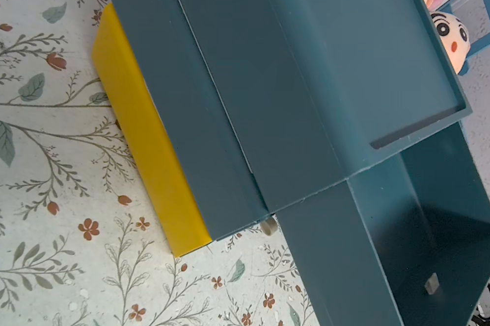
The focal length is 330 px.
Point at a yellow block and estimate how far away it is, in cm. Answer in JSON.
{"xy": [113, 58], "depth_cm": 27.5}
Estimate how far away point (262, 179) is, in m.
0.196
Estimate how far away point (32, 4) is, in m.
0.299
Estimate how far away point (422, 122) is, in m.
0.212
